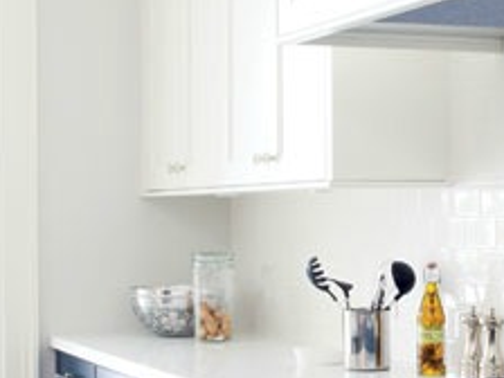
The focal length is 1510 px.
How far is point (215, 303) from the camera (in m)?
4.570
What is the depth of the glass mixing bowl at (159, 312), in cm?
466.4
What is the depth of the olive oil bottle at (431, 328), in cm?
353.1
